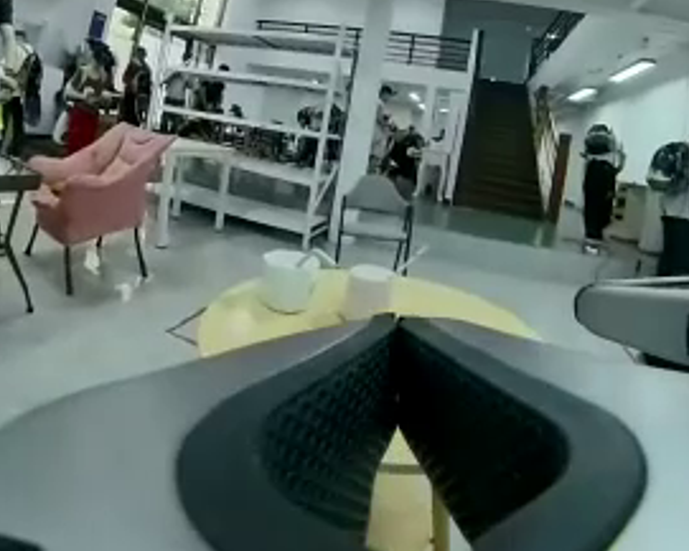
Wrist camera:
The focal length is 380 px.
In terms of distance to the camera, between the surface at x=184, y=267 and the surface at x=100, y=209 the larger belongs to the surface at x=184, y=267.
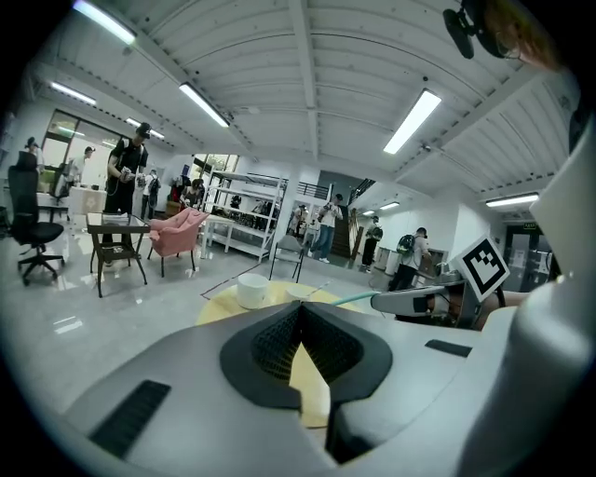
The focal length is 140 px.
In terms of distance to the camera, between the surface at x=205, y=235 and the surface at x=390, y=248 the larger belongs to the surface at x=390, y=248.
